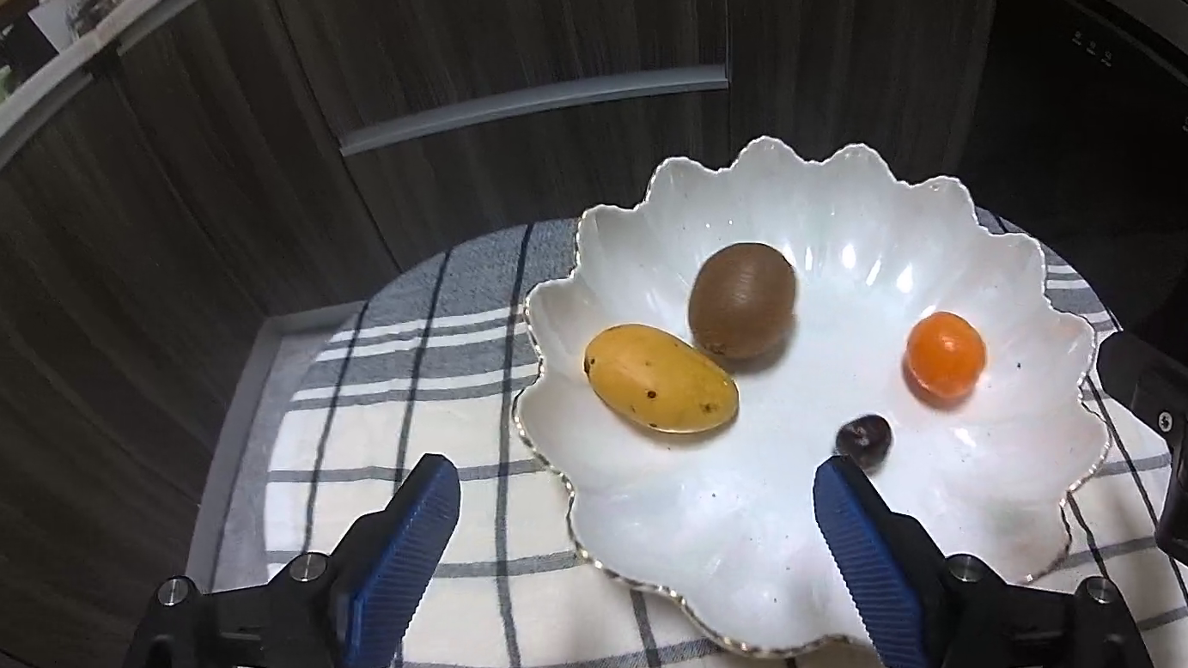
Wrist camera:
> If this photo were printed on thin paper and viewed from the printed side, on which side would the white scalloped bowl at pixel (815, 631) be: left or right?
right
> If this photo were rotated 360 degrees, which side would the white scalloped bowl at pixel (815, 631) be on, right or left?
right
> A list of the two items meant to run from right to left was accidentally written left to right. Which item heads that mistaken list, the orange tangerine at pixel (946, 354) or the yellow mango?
the yellow mango
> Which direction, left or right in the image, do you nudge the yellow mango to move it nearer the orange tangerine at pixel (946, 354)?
right
